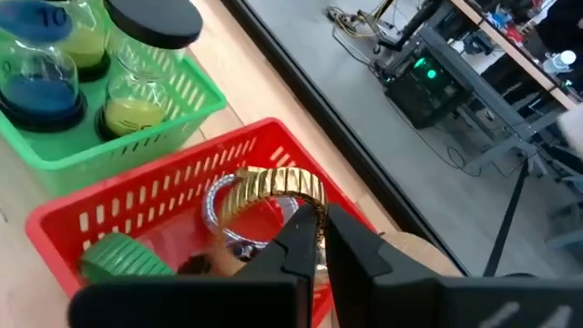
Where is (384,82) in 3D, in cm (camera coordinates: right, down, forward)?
(86.6, -77.0, 274.2)

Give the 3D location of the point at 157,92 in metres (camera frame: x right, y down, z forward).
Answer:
(-0.087, -0.048, 0.192)

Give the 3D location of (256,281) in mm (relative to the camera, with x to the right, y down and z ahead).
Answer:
(-4, 14, 35)

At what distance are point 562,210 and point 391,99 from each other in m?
2.195

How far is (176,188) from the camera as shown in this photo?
0.571 feet

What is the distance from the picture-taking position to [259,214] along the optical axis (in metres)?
0.222

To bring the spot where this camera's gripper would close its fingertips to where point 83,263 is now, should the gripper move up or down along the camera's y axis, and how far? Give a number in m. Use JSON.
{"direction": "down", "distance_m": 0.028}

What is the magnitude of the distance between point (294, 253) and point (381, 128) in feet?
7.612

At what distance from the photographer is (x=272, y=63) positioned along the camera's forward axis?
0.362 meters

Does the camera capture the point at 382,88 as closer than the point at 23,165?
No

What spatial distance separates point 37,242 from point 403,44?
345.5 centimetres

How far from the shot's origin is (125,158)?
16.8cm

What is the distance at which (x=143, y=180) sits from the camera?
14.5 centimetres

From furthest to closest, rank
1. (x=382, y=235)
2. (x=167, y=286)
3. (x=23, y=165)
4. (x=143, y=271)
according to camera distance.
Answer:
(x=382, y=235), (x=23, y=165), (x=143, y=271), (x=167, y=286)

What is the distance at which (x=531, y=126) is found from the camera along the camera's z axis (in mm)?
2303

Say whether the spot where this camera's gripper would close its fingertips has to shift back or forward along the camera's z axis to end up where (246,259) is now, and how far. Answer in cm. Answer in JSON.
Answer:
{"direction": "forward", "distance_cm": 5.7}

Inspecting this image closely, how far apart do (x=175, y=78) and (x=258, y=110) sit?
10.2cm

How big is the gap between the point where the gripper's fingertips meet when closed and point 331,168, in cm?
20.4

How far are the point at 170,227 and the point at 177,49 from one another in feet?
0.354

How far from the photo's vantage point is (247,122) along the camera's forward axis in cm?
28.5

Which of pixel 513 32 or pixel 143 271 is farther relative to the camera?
pixel 513 32

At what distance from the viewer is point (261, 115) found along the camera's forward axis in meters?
0.302

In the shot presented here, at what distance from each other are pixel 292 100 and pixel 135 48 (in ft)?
0.671

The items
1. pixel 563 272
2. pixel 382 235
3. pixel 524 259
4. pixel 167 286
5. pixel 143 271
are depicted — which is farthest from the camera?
pixel 563 272

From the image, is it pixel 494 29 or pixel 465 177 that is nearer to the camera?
pixel 494 29

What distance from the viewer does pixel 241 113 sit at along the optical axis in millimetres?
288

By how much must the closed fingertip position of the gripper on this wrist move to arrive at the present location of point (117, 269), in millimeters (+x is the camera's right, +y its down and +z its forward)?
(-90, 29, 25)
